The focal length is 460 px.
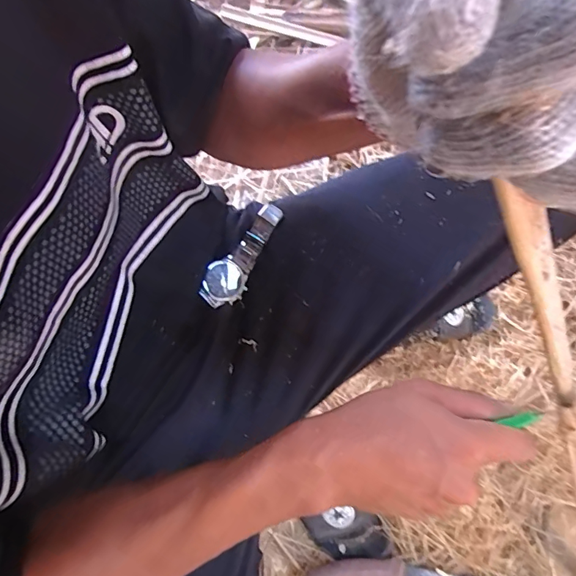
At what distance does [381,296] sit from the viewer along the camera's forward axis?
393 mm

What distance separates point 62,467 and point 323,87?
279 mm

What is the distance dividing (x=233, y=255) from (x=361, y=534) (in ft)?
1.549

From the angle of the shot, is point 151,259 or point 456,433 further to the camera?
point 151,259

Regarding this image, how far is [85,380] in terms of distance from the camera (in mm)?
345

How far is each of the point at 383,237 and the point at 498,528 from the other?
1.609ft

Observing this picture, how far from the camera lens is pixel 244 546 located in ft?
1.406

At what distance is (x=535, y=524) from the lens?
64.3cm

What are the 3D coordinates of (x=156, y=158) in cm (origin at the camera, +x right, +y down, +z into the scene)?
(-9.7, -9.6, 34.5)

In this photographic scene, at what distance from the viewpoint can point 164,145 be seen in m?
0.329

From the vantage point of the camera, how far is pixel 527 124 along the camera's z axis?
11.3 centimetres

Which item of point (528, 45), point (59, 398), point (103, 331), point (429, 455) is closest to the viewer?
point (528, 45)

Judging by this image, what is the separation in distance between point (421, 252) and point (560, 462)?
0.480m

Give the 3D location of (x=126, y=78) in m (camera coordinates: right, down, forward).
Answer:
(-0.097, -0.127, 0.281)

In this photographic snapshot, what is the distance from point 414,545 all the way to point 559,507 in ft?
0.689

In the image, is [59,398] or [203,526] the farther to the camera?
[59,398]

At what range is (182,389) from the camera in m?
0.414

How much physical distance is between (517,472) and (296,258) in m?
0.502

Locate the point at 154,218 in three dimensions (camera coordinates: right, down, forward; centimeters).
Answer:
(-11.1, -5.8, 38.5)

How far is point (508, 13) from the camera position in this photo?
0.103 m

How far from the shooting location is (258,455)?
10.60 inches

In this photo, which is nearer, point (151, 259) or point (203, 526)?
point (203, 526)

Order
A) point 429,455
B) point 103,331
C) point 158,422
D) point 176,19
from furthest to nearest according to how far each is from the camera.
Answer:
point 158,422, point 103,331, point 176,19, point 429,455
